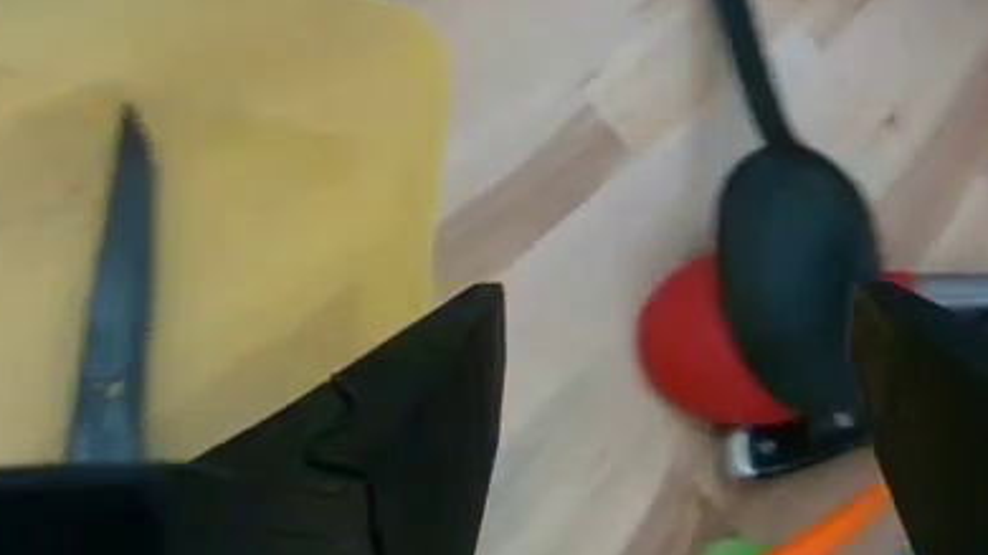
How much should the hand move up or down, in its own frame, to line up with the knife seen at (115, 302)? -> Move 5.6 centimeters down.
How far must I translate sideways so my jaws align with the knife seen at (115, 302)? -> Close to 15.2 centimeters left.
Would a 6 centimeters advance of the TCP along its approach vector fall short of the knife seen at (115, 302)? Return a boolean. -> true
